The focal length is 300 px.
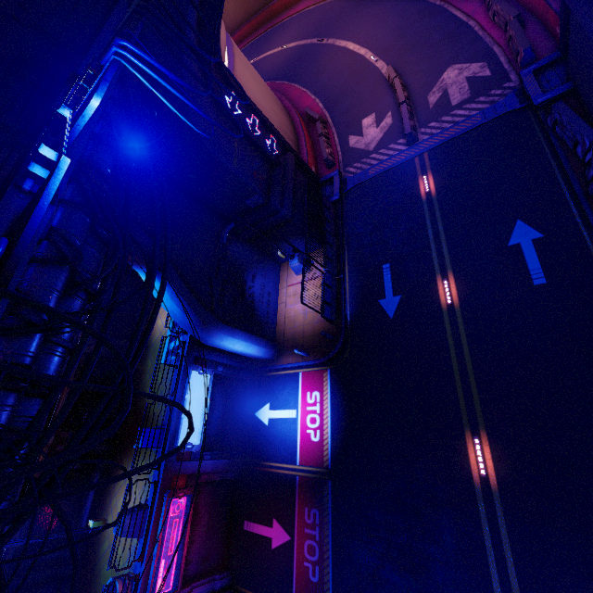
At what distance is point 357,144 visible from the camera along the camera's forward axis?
64.9ft

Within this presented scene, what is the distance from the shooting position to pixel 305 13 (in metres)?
33.0

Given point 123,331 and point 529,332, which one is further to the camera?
point 123,331

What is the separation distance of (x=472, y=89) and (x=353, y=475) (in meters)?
20.0

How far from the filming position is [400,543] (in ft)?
34.7

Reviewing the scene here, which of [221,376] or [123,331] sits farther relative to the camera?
[123,331]

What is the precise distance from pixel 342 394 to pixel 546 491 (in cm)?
748

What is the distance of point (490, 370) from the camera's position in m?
10.8

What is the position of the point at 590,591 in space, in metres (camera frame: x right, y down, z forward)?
(7.70, 7.72, 7.76)

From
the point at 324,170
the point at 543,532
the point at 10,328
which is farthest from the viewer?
the point at 324,170

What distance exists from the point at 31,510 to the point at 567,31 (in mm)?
23133

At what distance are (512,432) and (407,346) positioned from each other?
14.8 feet

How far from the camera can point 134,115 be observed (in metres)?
8.60

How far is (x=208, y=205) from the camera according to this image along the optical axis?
15.6 m

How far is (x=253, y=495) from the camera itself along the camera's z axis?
15.0 metres

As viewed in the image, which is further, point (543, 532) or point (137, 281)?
point (137, 281)

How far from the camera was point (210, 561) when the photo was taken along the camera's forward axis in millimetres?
14062

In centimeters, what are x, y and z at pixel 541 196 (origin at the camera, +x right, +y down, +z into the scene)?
(977, -397, 1182)

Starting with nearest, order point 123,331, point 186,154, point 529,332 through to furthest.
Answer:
point 529,332
point 186,154
point 123,331

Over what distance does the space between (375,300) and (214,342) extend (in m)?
8.14

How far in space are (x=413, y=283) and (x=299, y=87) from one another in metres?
23.9

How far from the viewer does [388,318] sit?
1395 cm

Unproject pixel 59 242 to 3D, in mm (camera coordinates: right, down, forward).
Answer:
(-4632, -1060, 5801)
